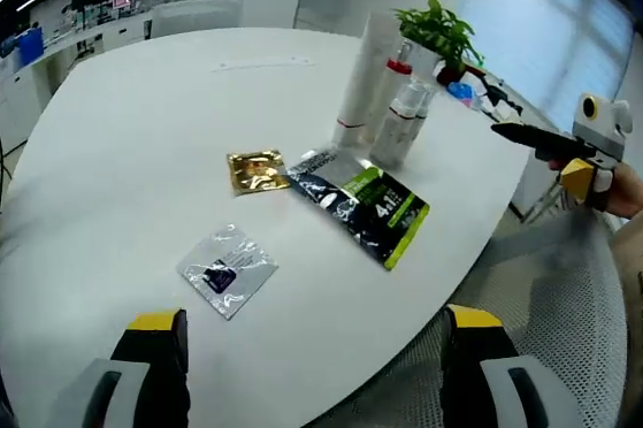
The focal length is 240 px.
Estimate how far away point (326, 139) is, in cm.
33.0
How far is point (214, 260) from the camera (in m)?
0.187
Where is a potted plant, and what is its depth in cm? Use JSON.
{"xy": [435, 28], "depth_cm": 68.0}
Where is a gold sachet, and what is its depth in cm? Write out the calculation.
Position in the image: (255, 172)
Edge pixels: (230, 175), (283, 167)
Size in pixels = √((283 − 230)² + (175 − 167)²) = 54 px
Actual size ≈ 6.0 cm
Distance = focal length × actual size / size in pixels = 240 × 6.0 / 54 = 26.7 cm
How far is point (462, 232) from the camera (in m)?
0.268
